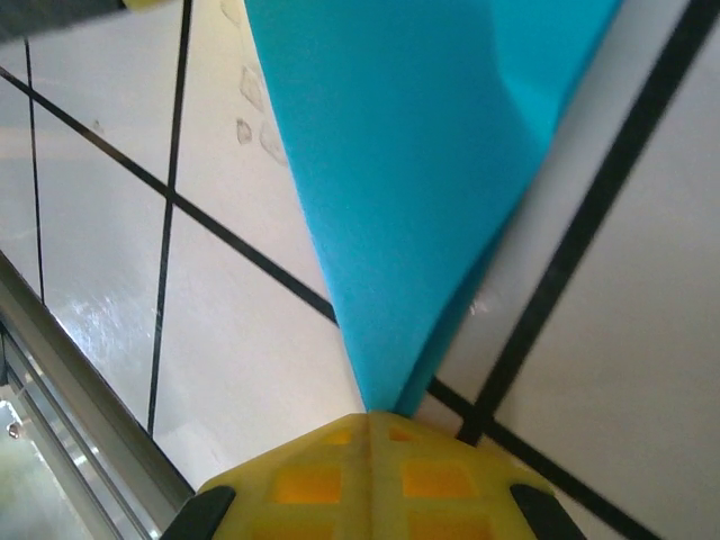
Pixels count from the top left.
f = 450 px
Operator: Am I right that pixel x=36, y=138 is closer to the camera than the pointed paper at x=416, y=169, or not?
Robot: No
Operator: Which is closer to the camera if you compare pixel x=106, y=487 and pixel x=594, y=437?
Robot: Pixel x=594, y=437
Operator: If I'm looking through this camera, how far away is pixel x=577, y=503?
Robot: Approx. 7.1 cm
